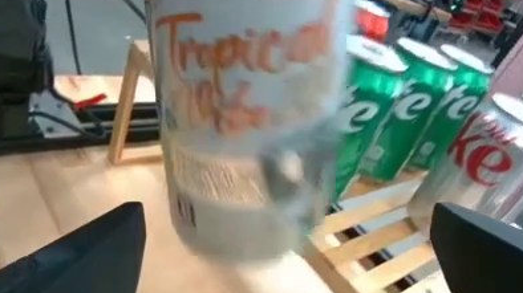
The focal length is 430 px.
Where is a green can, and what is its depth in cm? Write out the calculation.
Pixel: (428, 77)
Opposite edges: (390, 180), (429, 47)
Span in pixels = sqrt((429 - 390)^2 + (180 - 47)^2) = 139 px
Physical span ≈ 12.2 cm
Distance = focal length * physical span / span in pixels = 430 * 12.2 / 139 = 37.7 cm
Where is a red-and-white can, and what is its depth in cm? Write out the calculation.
Pixel: (507, 137)
Opposite edges: (452, 141), (508, 197)
Span in pixels = sqrt((508 - 452)^2 + (197 - 141)^2) = 79 px
Physical span ≈ 5.5 cm
Distance = focal length * physical span / span in pixels = 430 * 5.5 / 79 = 29.9 cm
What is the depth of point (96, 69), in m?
2.420
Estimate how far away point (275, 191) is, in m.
0.123
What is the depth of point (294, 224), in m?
0.134
